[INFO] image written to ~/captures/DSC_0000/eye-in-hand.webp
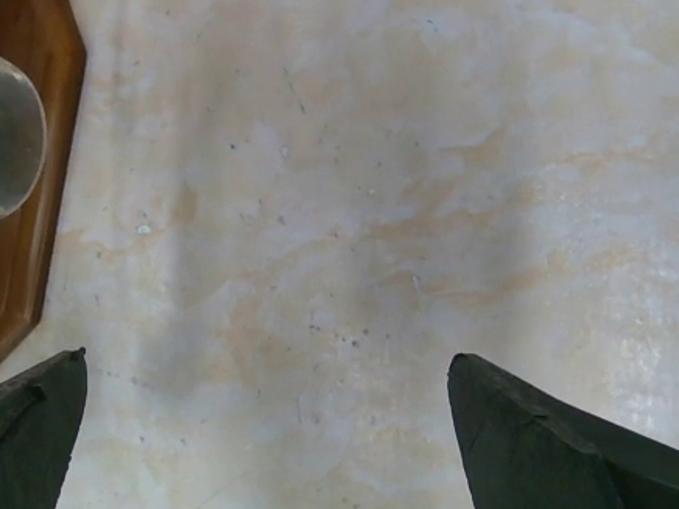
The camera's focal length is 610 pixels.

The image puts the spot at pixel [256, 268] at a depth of two hundred eighty-eight millimetres.
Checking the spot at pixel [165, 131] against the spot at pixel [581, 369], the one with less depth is the spot at pixel [581, 369].
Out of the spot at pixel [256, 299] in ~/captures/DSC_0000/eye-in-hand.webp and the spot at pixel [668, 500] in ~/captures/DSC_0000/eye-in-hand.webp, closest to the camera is the spot at pixel [668, 500] in ~/captures/DSC_0000/eye-in-hand.webp.
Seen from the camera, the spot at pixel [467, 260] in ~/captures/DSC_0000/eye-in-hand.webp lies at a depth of two hundred sixty-three millimetres.
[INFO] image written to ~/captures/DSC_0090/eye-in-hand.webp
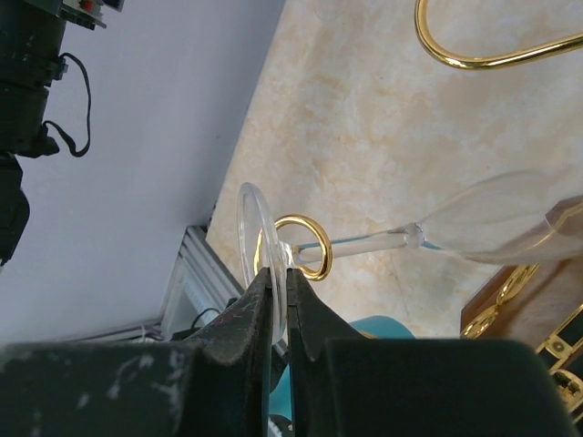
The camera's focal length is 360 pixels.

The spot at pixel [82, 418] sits twenty-nine millimetres from the camera.
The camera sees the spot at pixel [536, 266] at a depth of three hundred eight millimetres.
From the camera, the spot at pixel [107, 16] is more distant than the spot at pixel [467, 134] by one hundred twenty millimetres.
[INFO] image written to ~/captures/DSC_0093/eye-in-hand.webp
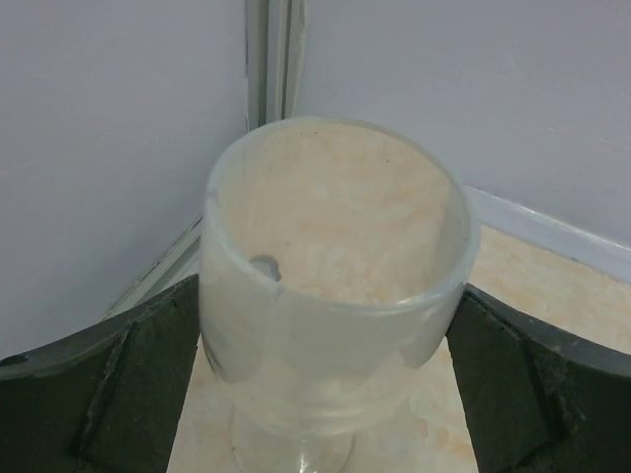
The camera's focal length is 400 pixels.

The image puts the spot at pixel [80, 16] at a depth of one hundred ninety millimetres.
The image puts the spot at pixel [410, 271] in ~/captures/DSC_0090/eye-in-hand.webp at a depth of four hundred ten millimetres.
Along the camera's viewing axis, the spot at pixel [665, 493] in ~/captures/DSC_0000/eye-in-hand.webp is seventy-one millimetres out.
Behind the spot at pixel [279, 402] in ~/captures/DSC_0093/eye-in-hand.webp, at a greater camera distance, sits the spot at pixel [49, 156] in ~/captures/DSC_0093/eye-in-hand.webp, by ninety-eight millimetres.
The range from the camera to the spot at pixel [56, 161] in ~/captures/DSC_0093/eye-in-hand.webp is two hundred eleven millimetres.
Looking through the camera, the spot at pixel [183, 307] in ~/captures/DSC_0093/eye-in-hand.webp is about one hundred twenty-nine millimetres away.
